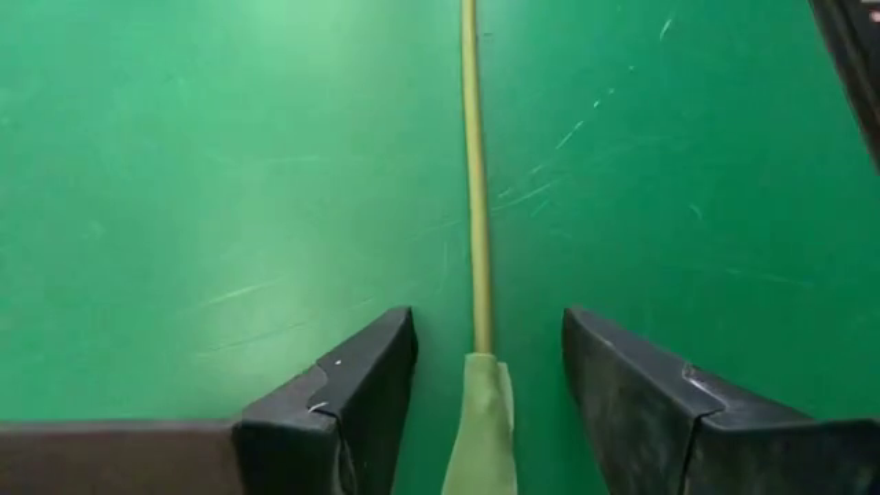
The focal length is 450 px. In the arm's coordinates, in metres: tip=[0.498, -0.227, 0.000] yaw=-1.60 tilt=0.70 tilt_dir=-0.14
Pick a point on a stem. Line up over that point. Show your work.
Stem: at (475, 180)
Where the gripper would land: (485, 329)
Offset right in the image ≈ -0.003 m
Offset up in the image ≈ 0.036 m
Image right, in the arm's axes = (cos(yaw), sin(yaw)) = (cos(-1.60), sin(-1.60)) = (-0.029, -1.000)
Image up, in the arm's axes = (-sin(yaw), cos(yaw)) = (1.000, -0.029)
Move = offset right × image right + offset up × image up = -0.003 × (-0.029, -1.000) + 0.036 × (1.000, -0.029) = (0.036, 0.002) m
Goal = tip + move = (0.498, -0.227) + (0.036, 0.002) = (0.534, -0.225) m
Length of the move = √(0.036² + 0.002²) = 0.036 m
Lined up before moving (within 0.02 m)? 0.036 ≥ 0.02, so no
